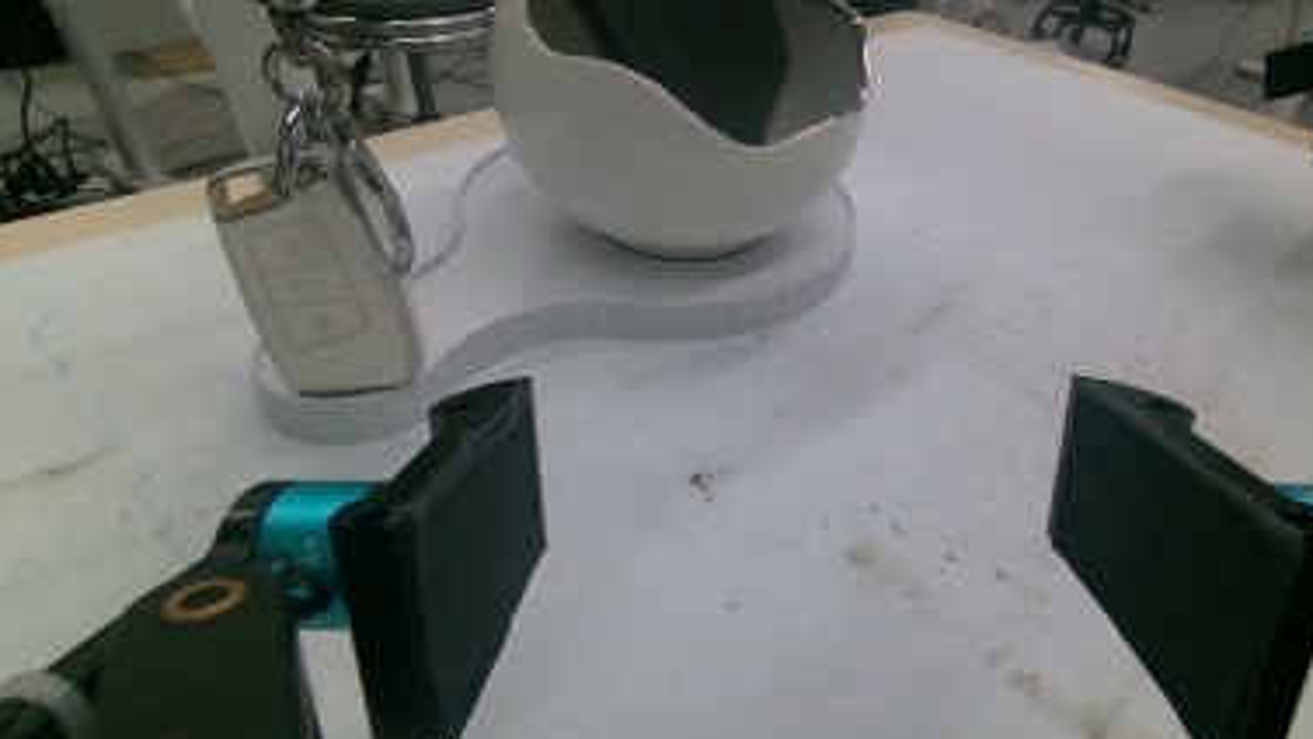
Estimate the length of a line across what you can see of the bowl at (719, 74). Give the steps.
Physical size ≈ 12.1 cm
Opposite edges: (503, 128), (858, 128)
Apparent size = 858 - 503 = 355 px
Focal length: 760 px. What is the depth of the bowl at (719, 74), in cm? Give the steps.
Distance = focal length · physical size / apparent size = 760 · 12.1 / 355 = 25.9 cm
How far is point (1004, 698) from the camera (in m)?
0.180
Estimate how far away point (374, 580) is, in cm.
7.0
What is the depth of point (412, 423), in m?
0.230
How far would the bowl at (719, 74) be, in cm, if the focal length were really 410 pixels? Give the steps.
Distance = focal length · physical size / apparent size = 410 · 12.1 / 355 = 14.0 cm
